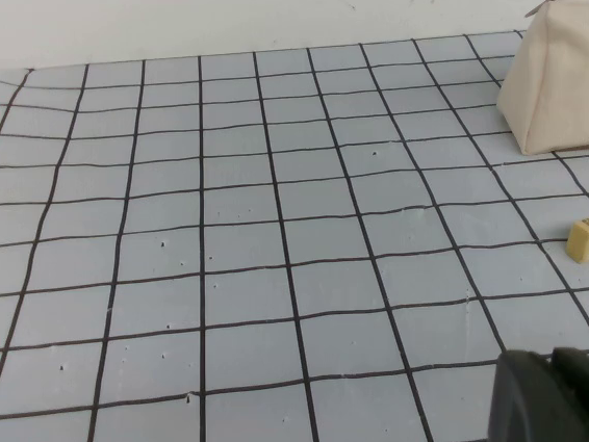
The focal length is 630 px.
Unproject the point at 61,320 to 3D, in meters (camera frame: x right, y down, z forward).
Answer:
(-0.124, 0.054, 0.337)

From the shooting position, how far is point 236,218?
1.315 ft

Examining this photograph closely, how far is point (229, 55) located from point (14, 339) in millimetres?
354

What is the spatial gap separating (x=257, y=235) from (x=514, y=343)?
0.526ft

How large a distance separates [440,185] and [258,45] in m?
0.261

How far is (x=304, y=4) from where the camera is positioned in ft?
1.906

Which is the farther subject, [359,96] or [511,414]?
[359,96]

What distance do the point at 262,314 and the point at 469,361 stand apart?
0.354ft

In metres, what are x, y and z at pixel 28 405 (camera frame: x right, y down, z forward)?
(-0.125, 0.087, 0.295)

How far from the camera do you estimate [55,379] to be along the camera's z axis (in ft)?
1.006

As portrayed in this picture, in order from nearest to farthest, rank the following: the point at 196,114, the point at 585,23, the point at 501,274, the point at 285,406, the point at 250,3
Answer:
the point at 285,406, the point at 501,274, the point at 585,23, the point at 196,114, the point at 250,3

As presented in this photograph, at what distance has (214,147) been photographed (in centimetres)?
46.9

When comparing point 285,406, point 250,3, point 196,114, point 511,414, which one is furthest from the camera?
point 250,3

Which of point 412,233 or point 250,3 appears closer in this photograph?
point 412,233

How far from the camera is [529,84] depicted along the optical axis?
0.426 meters

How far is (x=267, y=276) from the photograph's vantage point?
1.176ft

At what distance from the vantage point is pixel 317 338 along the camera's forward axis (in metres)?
0.321

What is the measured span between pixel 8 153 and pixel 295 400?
30.9 cm

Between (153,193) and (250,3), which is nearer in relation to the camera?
(153,193)

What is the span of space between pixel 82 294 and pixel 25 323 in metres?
0.032

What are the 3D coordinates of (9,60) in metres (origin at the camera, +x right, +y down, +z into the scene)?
(-0.256, -0.144, 0.574)

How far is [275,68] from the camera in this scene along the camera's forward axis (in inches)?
22.48

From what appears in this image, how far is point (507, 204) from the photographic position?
0.402 m
